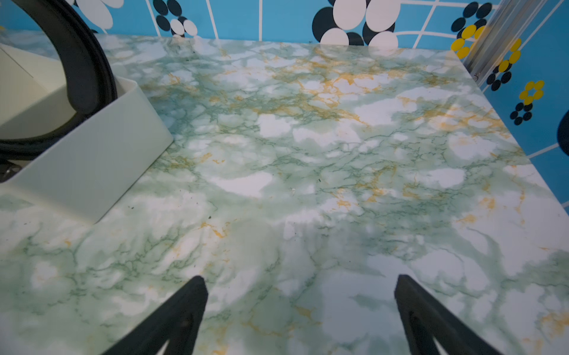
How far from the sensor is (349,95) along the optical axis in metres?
0.302

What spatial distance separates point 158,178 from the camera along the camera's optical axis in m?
0.212

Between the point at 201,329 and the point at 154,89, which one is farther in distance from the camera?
the point at 154,89

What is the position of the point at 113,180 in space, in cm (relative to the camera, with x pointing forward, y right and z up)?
(18.6, -17.1, -0.6)

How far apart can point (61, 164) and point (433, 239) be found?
31.1 centimetres

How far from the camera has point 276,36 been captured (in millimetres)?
389

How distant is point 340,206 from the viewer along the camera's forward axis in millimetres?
200

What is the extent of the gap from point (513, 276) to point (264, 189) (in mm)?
229

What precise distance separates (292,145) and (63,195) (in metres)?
0.205

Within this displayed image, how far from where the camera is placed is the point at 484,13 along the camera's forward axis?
0.338m

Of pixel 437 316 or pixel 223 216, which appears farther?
pixel 223 216

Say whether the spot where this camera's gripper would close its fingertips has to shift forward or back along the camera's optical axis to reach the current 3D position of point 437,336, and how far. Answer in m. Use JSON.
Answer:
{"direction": "back", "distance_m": 0.029}

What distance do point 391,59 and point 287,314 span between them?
409 mm

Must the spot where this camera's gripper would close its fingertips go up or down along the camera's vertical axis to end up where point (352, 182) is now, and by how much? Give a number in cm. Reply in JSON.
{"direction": "up", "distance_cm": 4.2}

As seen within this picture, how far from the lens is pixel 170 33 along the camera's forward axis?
1.301 ft

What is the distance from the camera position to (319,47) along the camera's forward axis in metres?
0.386

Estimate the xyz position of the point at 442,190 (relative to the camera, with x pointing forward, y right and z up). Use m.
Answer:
(0.213, 0.157, -0.016)

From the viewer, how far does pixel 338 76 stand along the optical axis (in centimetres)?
33.0

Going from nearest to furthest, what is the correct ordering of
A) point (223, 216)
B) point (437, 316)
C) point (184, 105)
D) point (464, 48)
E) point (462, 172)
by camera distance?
point (437, 316) < point (223, 216) < point (462, 172) < point (184, 105) < point (464, 48)

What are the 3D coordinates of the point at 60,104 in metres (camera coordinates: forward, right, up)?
(0.188, -0.223, 0.061)

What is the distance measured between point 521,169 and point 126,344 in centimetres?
36.2

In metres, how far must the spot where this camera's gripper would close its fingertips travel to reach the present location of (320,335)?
0.077

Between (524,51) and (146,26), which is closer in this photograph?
(524,51)

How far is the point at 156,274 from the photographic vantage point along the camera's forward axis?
16.1 cm

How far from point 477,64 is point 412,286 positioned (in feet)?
1.590

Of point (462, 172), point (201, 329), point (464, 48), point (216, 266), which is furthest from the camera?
point (464, 48)

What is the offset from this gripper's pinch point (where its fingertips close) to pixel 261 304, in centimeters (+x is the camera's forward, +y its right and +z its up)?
(5.7, -2.7, -4.3)
